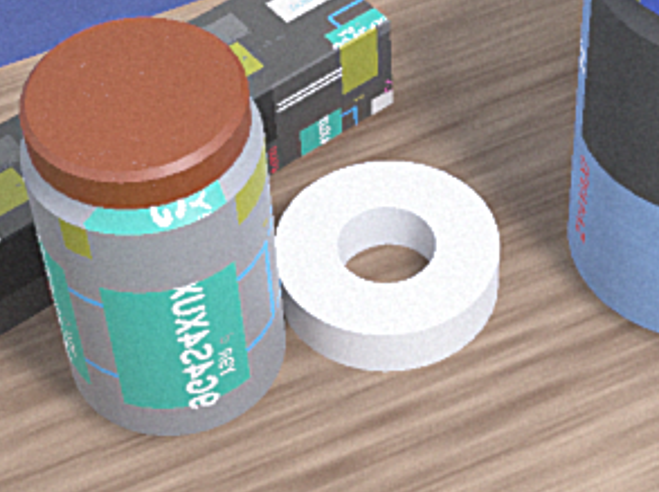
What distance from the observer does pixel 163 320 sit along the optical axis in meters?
0.540

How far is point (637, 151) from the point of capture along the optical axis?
54.6cm

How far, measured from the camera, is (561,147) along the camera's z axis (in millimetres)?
659

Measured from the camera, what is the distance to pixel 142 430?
1.915ft

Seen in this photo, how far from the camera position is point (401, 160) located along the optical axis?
25.94 inches

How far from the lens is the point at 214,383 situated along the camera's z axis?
0.569 m

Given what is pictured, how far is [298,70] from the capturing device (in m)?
0.631
